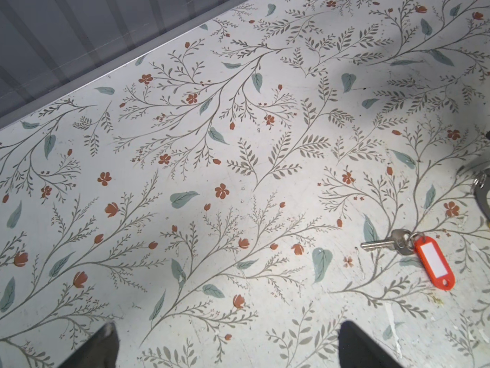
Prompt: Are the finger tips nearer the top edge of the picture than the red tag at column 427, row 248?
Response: no

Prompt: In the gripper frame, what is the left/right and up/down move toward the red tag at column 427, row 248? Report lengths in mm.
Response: right 198, down 56

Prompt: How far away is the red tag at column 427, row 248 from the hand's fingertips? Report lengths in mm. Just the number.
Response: 240

